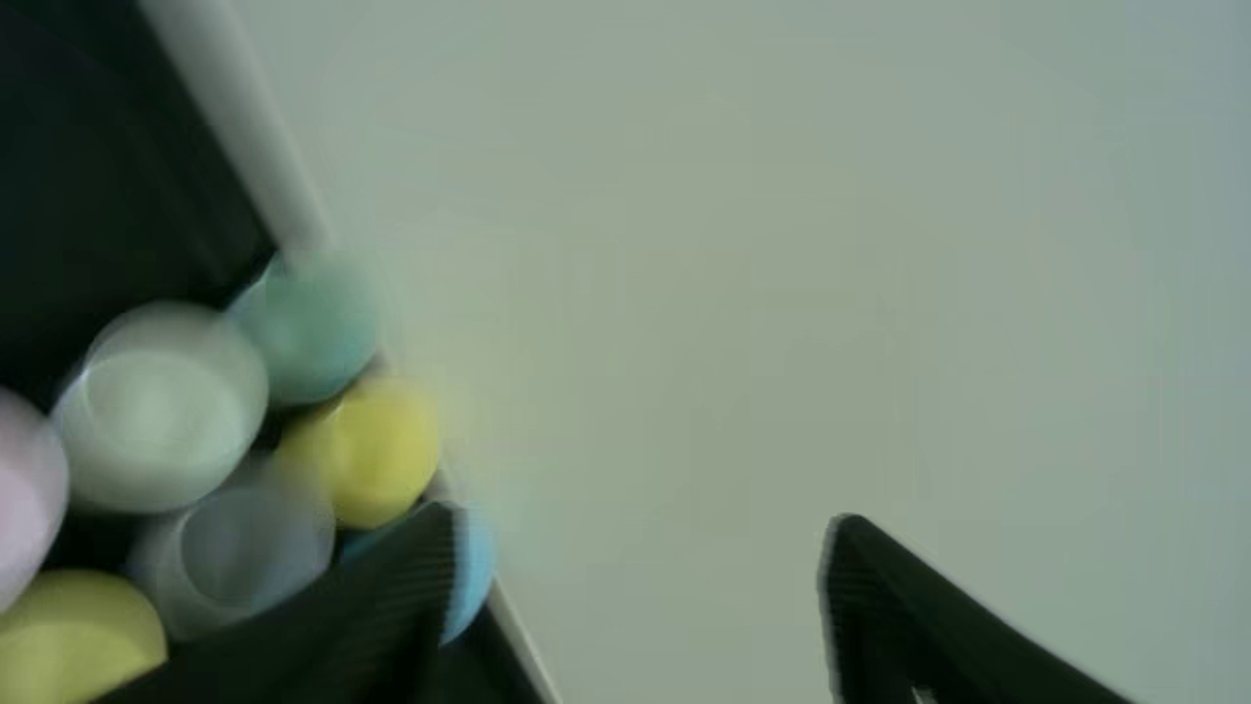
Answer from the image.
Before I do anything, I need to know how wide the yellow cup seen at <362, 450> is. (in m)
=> 0.080 meters
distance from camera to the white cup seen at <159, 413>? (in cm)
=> 30.3 centimeters
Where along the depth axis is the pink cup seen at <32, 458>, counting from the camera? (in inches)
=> 10.4 inches
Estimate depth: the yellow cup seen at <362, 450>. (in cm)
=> 39.8 centimeters
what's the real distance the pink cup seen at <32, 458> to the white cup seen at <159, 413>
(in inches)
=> 1.9 inches
